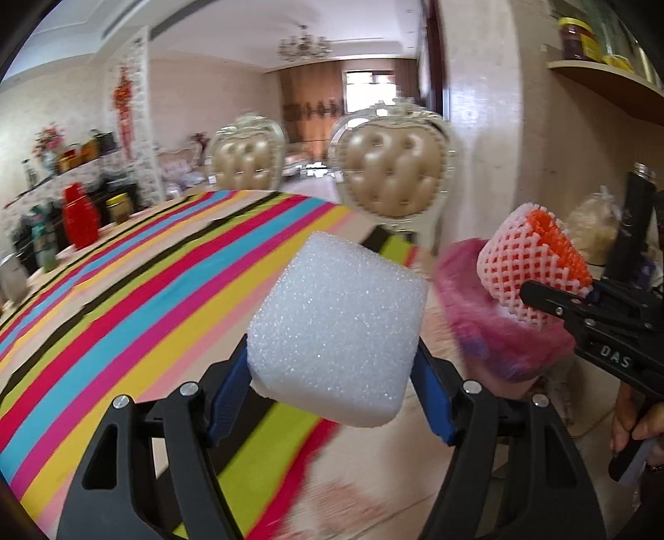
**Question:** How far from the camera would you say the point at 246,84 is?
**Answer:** 3.784m or so.

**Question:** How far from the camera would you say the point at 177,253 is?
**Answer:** 0.459m or so.

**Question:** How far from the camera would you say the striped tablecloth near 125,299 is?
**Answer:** 0.328m or so.

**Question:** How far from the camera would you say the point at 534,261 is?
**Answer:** 0.134m or so.

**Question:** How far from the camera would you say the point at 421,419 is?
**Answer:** 0.172m or so.

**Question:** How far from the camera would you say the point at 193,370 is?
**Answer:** 0.220m or so.

